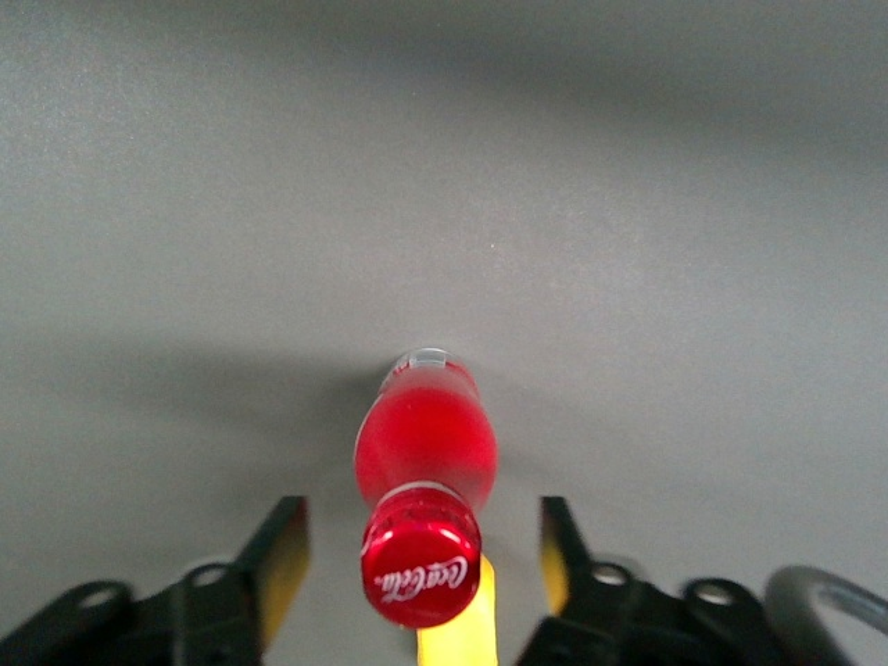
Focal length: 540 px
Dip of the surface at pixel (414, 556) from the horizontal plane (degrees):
5
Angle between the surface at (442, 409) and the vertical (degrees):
14
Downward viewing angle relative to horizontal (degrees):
84
